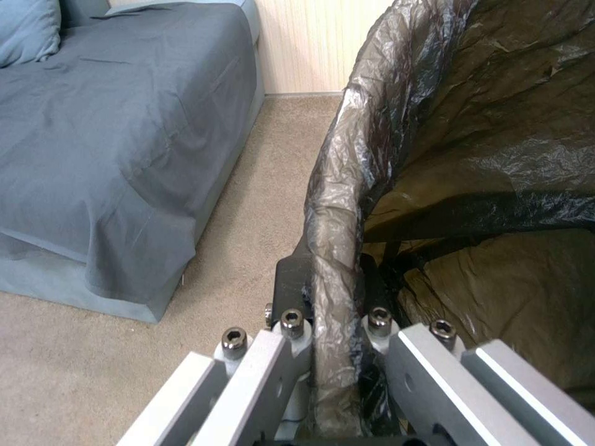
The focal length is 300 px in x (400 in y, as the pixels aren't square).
From the viewpoint of this photo, point (340, 62) is 1027 millimetres away.
Measured from the camera, the closer of point (85, 300) and point (276, 178) is point (85, 300).
Looking through the camera, point (124, 69) is about 716 millimetres away.
